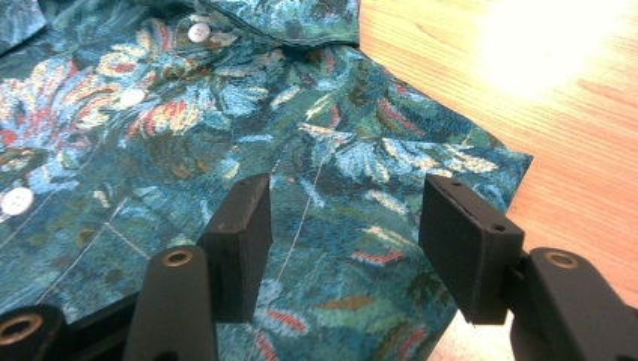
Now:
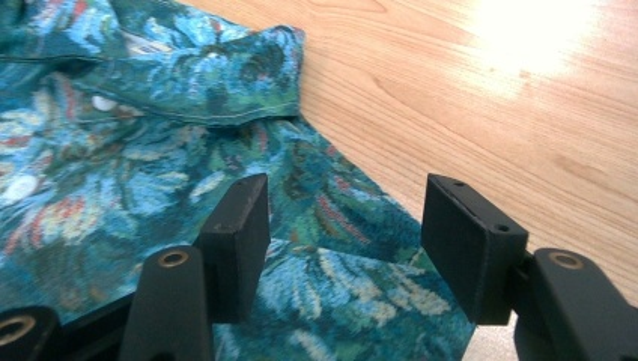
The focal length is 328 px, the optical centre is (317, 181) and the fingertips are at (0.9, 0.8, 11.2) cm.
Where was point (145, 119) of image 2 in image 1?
[230, 48]
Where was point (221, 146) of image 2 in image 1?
[296, 67]
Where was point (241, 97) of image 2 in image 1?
[313, 28]
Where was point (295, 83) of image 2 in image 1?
[357, 19]
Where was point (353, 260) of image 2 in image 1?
[412, 144]
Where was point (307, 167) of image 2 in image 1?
[370, 79]
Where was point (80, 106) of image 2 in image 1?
[175, 40]
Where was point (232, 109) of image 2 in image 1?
[306, 36]
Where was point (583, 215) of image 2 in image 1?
[603, 121]
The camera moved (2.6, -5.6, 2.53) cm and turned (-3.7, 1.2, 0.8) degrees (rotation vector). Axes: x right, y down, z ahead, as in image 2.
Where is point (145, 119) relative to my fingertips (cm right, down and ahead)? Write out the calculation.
Same point in image 1: (230, 48)
Lens distortion: small
Without the rotation = (230, 48) rotated by (3.7, -1.2, -0.8) degrees = (218, 23)
Shift in y = 23 - 119 = -96 px
Pixels from centre = 23 - 181 = -158 px
Depth = (focal length · move down - pixels from centre · move ahead) / shift = (328 · (-5.6) - (-158) · 2.53) / (-96) = (-1836.8 - (-399.74)) / (-96) = -1437.06 / (-96) = 15.0 cm
Right of the camera = (x - centre x) · depth / focal length = (145 - 317) · 15.0 / 328 = -7.9 cm
Down from the camera = (y - centre y) · depth / focal length = (119 - 181) · 15.0 / 328 = -2.8 cm
From the fingertips = (right, down, depth) - fingertips = (-7.9, -2.8, 15.0) - (0.9, 0.8, 11.2) = (-8.8, -3.6, 3.8) cm
Would closing now pinch that exact spot? no
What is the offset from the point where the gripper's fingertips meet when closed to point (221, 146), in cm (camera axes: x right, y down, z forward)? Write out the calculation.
Same point in image 1: (296, 67)
Lens distortion: small
Without the rotation = (296, 67) rotated by (3.7, -1.2, -0.8) degrees = (287, 43)
Shift in y = 43 - 146 = -103 px
Pixels from centre = 43 - 181 = -138 px
Depth = (focal length · move down - pixels from centre · move ahead) / shift = (328 · (-5.6) - (-138) · 2.53) / (-103) = (-1836.8 - (-349.14)) / (-103) = -1487.66 / (-103) = 14.4 cm
Right of the camera = (x - centre x) · depth / focal length = (221 - 317) · 14.4 / 328 = -4.2 cm
Down from the camera = (y - centre y) · depth / focal length = (146 - 181) · 14.4 / 328 = -1.5 cm
From the fingertips = (right, down, depth) - fingertips = (-4.2, -1.5, 14.4) - (0.9, 0.8, 11.2) = (-5.1, -2.3, 3.2) cm
Would closing now pinch that exact spot? no
